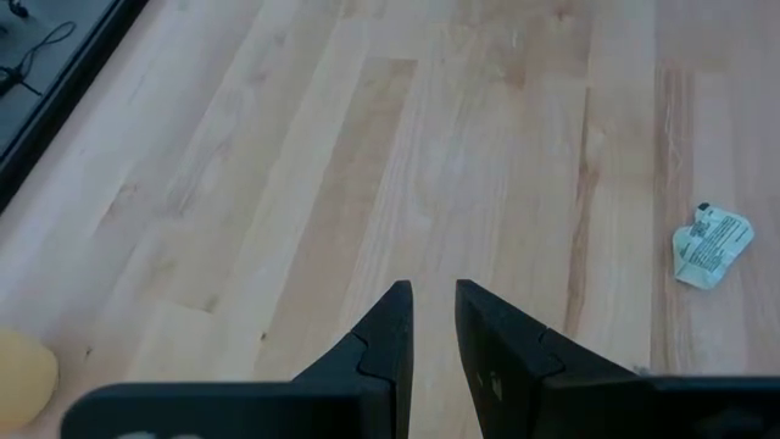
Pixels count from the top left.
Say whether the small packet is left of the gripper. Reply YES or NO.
NO
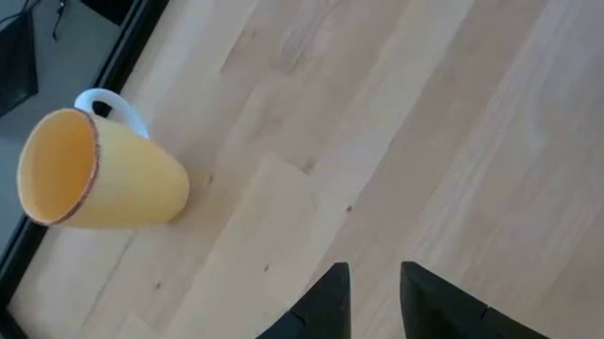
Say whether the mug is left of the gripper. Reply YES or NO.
YES
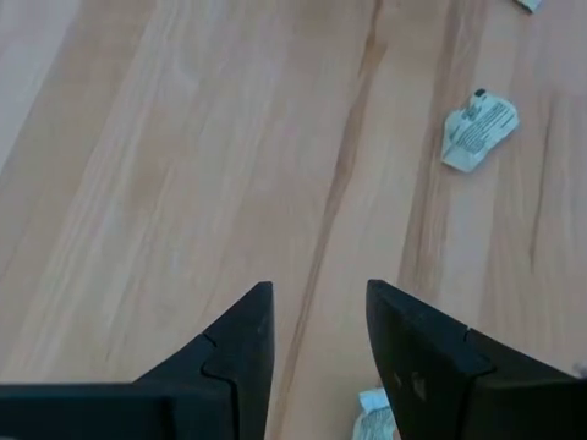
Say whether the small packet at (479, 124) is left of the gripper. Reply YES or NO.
NO
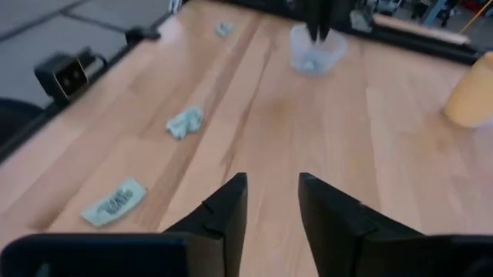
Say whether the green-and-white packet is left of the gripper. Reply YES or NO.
YES
